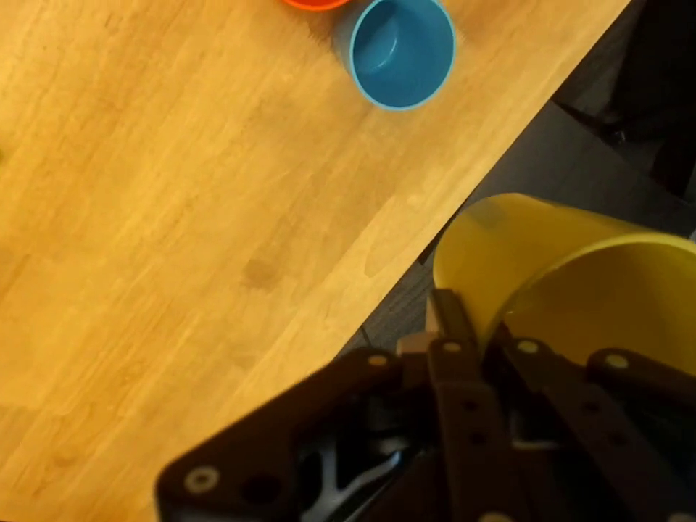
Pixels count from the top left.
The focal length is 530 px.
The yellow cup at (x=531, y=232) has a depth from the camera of six inches.
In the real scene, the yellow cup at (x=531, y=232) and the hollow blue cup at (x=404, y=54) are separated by twelve inches, point to point.
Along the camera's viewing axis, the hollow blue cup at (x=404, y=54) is seventeen inches out.
